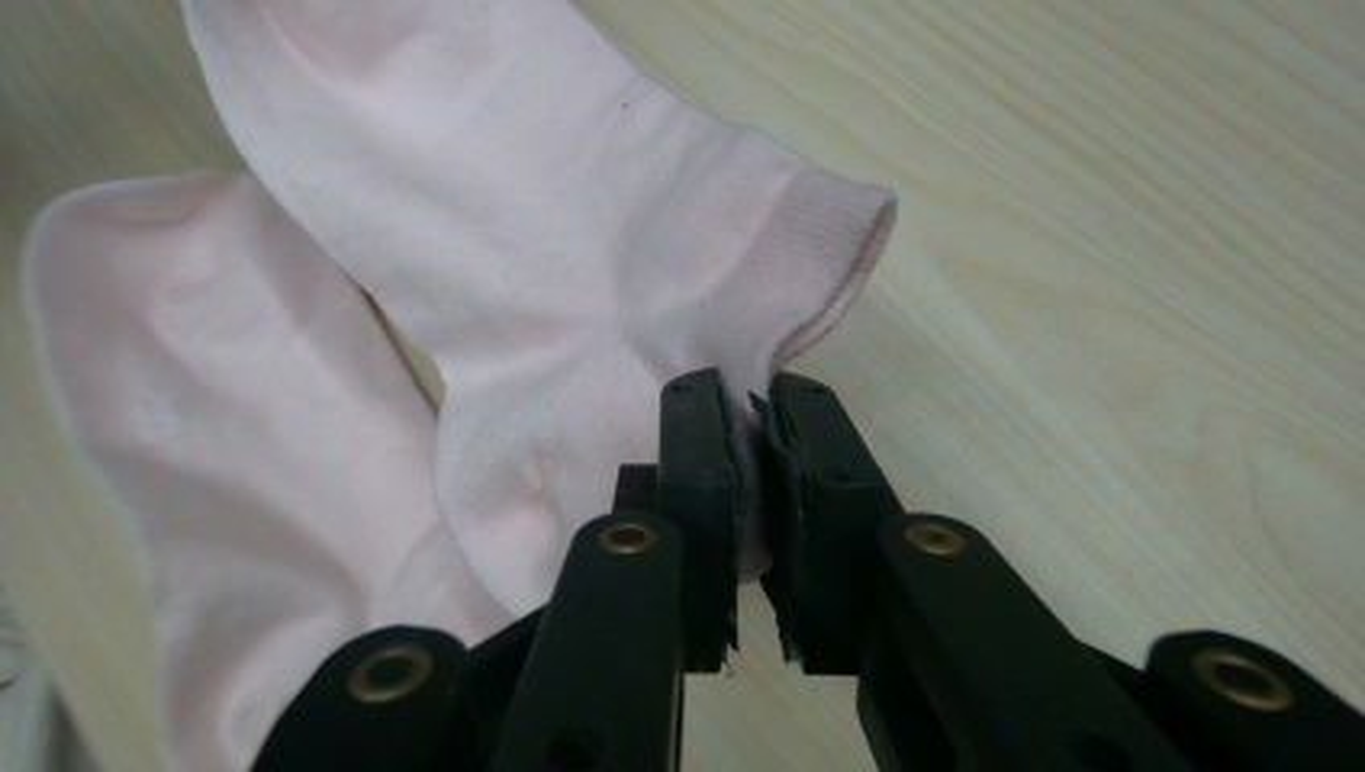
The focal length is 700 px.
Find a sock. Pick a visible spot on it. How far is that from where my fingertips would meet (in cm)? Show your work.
Where the fingertips would meet: at (736, 426), depth ≈ 11.2 cm
Sock: at (249, 419), depth ≈ 18.3 cm
Ahead = object depth - fingertip depth = 18.3 - 11.2 = 7.1 cm
Right of the fingertips ≈ -12.2 cm
Down from the fingertips ≈ 0.3 cm
Distance = √(ahead² + right² + down²) = √(7.1² + (-12.2)² + 0.3²) = 14.1 cm
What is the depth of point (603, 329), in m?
0.123
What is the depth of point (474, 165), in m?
0.161
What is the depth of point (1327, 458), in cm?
16.7
